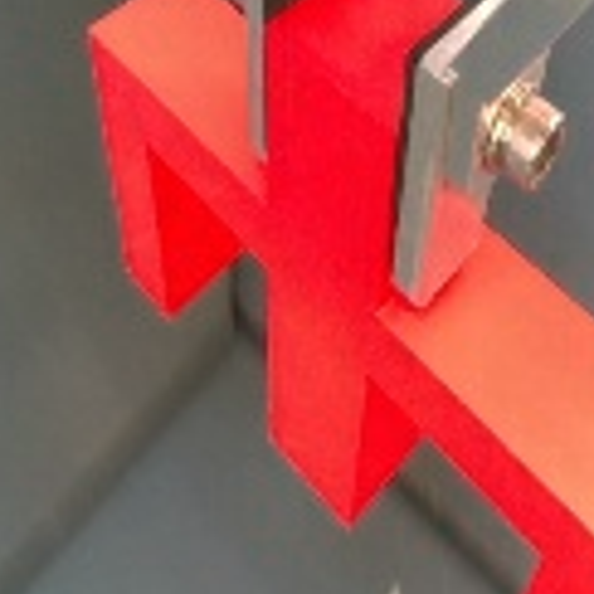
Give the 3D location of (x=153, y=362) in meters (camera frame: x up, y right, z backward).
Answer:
(-0.022, -0.063, -0.337)

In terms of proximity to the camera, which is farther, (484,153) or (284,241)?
(284,241)

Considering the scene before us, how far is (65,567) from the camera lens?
31.0 centimetres

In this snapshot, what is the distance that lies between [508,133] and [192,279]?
14.6cm

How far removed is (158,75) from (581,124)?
173 mm

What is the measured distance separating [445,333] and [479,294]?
1.1 centimetres

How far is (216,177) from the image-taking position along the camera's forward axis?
0.182 metres

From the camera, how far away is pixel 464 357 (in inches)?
5.95

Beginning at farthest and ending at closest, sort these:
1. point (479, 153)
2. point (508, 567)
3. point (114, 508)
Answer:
point (114, 508) → point (508, 567) → point (479, 153)

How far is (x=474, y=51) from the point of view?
0.115m

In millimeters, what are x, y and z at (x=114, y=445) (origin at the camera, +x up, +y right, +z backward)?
(-48, -78, -326)

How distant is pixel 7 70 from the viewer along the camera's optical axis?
30.1cm

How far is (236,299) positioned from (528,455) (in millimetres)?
238

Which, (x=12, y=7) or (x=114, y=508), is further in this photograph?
(x=114, y=508)

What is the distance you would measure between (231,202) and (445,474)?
0.549 ft

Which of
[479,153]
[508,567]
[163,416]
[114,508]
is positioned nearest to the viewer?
[479,153]

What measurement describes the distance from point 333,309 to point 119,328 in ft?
0.600

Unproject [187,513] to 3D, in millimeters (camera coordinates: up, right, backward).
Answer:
(-69, -46, -322)

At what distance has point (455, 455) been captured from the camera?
155mm

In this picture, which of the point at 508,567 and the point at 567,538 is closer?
the point at 567,538

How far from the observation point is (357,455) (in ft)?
0.613

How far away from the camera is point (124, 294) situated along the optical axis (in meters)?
0.330

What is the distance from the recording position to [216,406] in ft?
1.143
